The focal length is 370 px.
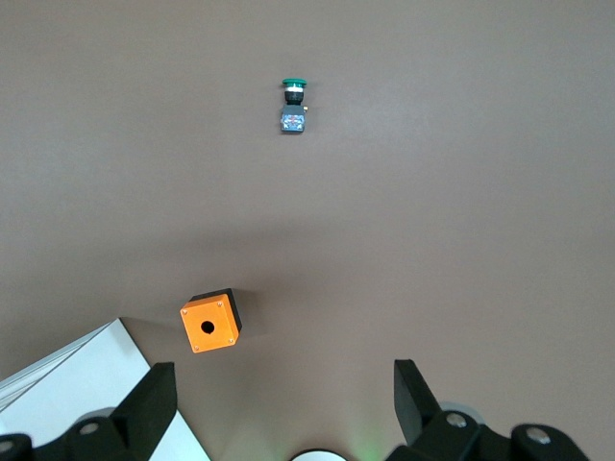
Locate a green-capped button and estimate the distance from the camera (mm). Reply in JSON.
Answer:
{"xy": [293, 107], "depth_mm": 571}

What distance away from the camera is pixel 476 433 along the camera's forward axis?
9.9cm

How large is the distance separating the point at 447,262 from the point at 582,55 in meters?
0.381

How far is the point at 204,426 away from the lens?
702 mm

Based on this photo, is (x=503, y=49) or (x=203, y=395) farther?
(x=203, y=395)

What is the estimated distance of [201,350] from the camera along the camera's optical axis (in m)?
0.605

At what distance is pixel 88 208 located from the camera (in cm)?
62.9

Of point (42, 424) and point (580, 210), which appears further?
point (580, 210)

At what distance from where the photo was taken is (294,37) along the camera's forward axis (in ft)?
1.880

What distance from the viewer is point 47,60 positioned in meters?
0.586

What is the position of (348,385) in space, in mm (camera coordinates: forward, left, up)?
(680, -71, -282)

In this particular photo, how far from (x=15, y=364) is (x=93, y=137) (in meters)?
0.449

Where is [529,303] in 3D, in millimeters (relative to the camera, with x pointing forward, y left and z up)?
(644, -384, -124)

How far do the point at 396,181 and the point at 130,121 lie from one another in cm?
44.5

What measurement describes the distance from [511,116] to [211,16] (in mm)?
496

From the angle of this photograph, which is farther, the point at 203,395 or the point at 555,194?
the point at 203,395

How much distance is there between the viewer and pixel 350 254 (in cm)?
63.5

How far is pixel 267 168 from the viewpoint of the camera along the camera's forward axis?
2.006 ft
